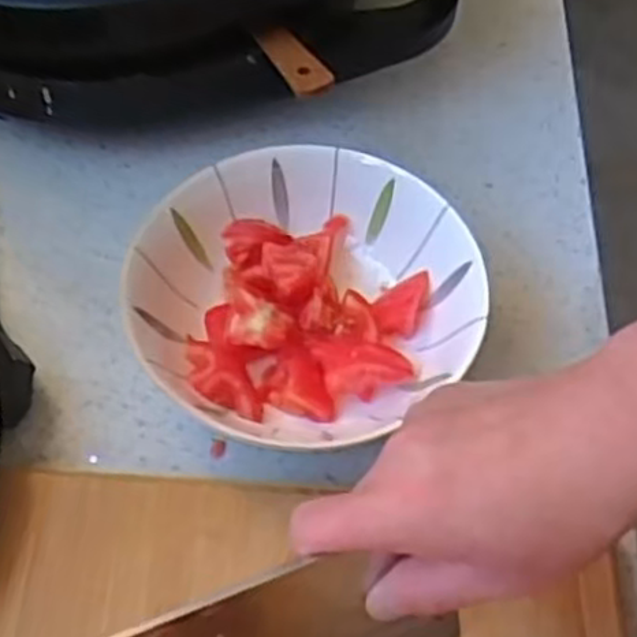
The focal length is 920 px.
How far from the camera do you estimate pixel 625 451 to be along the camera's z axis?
1.042 feet

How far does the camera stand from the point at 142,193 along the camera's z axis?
56.6 cm

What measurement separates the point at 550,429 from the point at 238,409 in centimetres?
18.5

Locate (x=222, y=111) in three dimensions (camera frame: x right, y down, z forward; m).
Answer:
(-0.061, -0.132, 0.575)

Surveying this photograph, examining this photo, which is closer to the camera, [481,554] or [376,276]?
[481,554]

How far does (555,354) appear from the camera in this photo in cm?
51.1

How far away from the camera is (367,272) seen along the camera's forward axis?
0.528m

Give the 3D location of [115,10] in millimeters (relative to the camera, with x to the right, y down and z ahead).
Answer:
(-112, -171, 489)

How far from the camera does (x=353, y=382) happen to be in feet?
1.542

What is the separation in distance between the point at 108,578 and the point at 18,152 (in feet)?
0.980

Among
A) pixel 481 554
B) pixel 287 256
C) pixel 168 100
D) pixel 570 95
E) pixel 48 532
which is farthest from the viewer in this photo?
pixel 570 95

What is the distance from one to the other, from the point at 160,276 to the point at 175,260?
0.048 ft

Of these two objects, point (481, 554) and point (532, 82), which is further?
point (532, 82)

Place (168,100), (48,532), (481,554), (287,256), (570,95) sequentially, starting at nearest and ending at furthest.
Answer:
(481,554)
(48,532)
(287,256)
(168,100)
(570,95)

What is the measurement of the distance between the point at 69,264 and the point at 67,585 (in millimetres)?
198

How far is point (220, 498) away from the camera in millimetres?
443

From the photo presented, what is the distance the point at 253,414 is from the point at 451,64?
1.016 feet

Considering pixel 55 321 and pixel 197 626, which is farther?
pixel 55 321

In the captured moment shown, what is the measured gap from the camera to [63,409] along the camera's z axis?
0.491 meters

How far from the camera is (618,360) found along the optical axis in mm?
336

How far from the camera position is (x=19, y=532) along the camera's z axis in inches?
16.93

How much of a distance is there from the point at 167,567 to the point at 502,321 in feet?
0.737

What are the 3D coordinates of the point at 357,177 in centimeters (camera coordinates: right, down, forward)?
(2.2, -8.0, 52.0)
